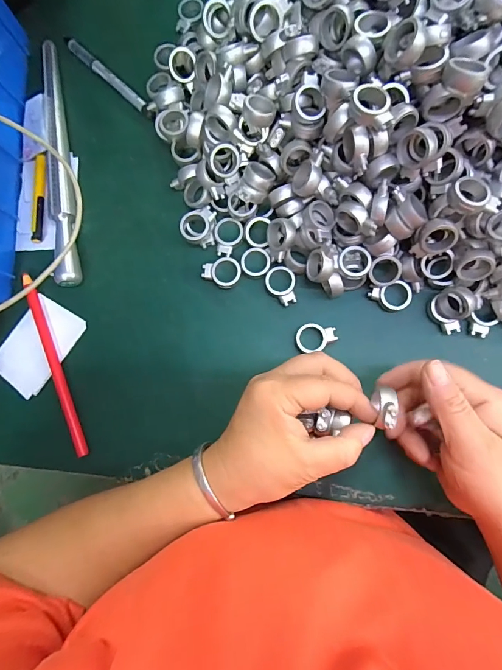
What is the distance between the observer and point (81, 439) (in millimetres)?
317

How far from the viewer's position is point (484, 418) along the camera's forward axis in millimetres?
222

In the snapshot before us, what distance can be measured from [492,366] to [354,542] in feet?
0.607

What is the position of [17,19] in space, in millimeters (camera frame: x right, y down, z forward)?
(-220, -299, 346)

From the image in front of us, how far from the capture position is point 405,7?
0.256 m

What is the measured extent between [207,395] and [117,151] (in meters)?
0.245

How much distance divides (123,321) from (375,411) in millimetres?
227

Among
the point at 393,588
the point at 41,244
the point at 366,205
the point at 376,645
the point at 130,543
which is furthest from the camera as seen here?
the point at 41,244

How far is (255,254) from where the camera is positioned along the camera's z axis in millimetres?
321

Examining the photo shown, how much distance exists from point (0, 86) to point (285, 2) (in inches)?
9.70

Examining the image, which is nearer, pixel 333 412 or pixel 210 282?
pixel 333 412

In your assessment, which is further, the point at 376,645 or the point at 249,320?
the point at 249,320

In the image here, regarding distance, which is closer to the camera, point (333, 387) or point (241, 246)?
point (333, 387)

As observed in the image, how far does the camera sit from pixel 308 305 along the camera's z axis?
31.6 cm

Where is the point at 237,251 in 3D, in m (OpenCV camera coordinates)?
(-0.012, -0.073, 0.322)

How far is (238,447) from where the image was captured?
0.736ft

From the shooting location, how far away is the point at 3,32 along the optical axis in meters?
0.320

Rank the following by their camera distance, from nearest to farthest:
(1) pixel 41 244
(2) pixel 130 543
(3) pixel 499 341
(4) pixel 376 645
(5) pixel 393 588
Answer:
1. (4) pixel 376 645
2. (5) pixel 393 588
3. (2) pixel 130 543
4. (3) pixel 499 341
5. (1) pixel 41 244

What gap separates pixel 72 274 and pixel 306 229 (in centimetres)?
20.4

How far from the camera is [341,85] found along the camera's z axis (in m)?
0.256

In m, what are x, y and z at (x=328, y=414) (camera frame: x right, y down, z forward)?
(0.050, 0.052, 0.237)

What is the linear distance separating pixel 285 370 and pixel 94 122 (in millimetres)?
304

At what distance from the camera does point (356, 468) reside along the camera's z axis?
0.303 m
